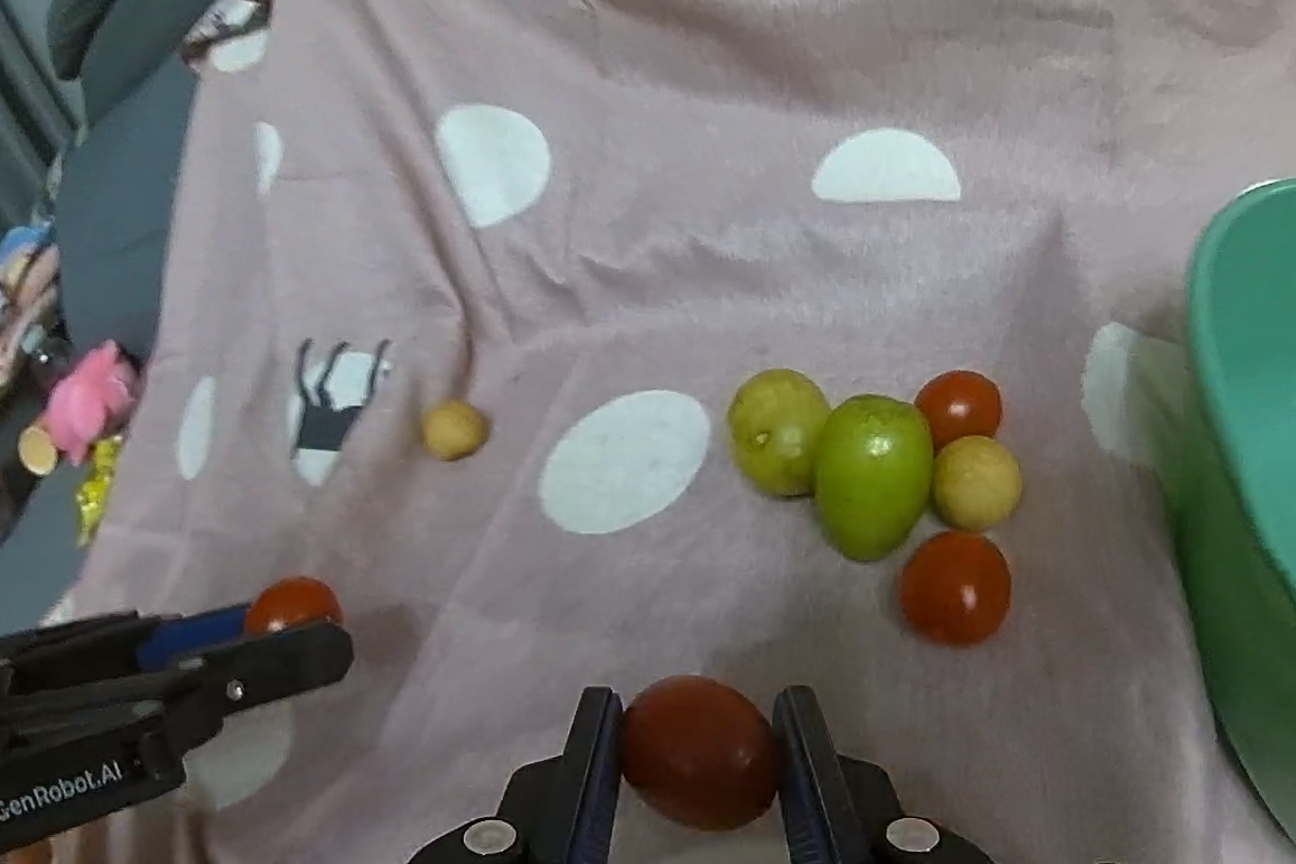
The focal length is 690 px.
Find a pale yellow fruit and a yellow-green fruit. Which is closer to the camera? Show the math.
Pale yellow fruit: at (975, 483), depth ≈ 17.1 cm
Yellow-green fruit: at (777, 432), depth ≈ 19.7 cm
Depths: 17.1 < 19.7
Answer: pale yellow fruit
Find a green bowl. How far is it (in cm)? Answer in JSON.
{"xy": [1260, 432], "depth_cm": 15.4}
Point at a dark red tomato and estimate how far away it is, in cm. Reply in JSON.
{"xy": [700, 752], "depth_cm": 10.5}
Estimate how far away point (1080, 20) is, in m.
0.212
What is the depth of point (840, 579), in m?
0.191
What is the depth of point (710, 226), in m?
0.276
